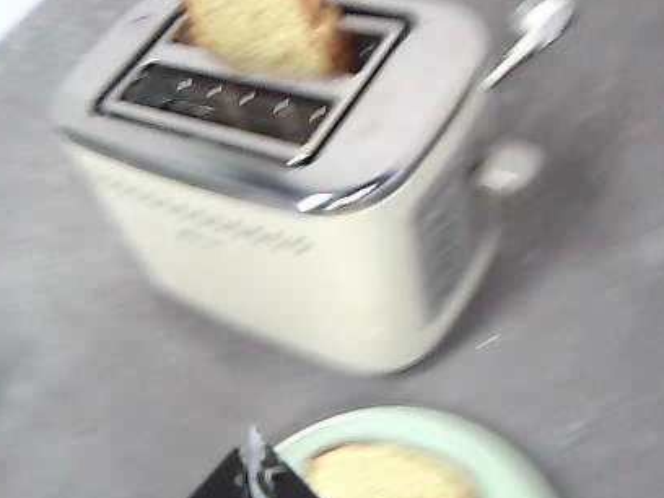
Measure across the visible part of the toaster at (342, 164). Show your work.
True size ≈ 29.0 cm
Opposite edges: (97, 43), (496, 240)
Size in pixels = √((496 − 97)² + (240 − 43)²) = 445 px
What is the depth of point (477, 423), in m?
0.456
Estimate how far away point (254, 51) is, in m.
0.441
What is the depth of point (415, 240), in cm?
38.9
